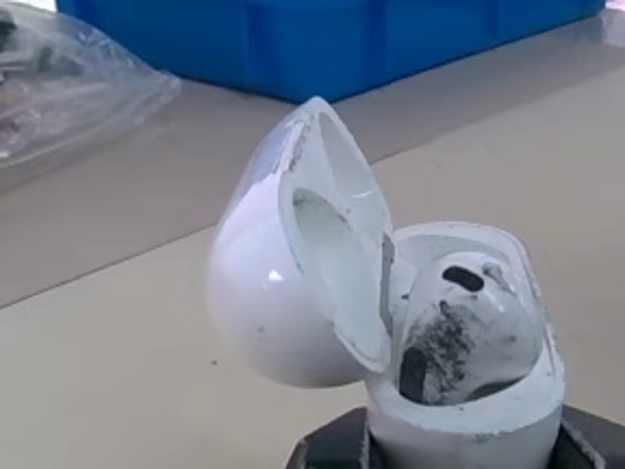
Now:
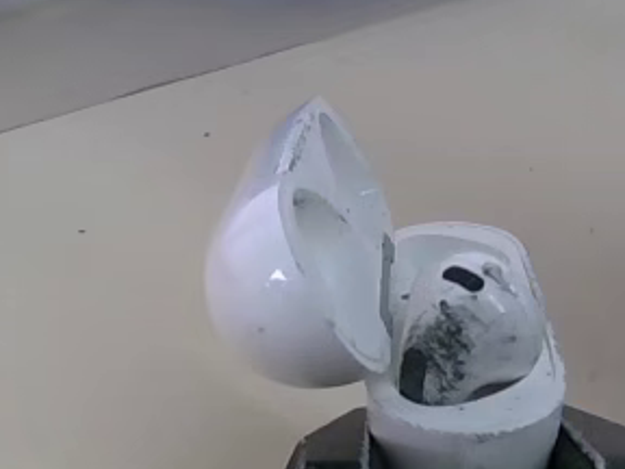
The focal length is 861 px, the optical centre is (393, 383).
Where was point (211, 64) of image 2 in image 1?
hidden
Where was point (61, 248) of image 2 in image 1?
[199, 384]
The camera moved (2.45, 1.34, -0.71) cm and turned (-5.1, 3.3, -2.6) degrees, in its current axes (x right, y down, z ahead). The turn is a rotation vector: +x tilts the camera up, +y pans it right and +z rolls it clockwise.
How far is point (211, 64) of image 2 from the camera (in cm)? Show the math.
In image 1: hidden, so can't triangulate
Depth ≈ 33.7 cm
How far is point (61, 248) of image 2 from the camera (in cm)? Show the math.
In image 1: (199, 384)
Lens distortion: small
Without the rotation = (199, 384) rotated by (5.1, -3.3, 2.6) degrees = (147, 296)
Shift in x = 147 - 61 = 86 px
Pixels from centre = 147 - 393 = -246 px
Depth = (focal length × move right - pixels from centre × move ahead) / shift = (861 × 2.45 - (-246) × (-0.71)) / 86 = (2109.45 - 174.66) / 86 = 1934.79 / 86 = 22.5 cm
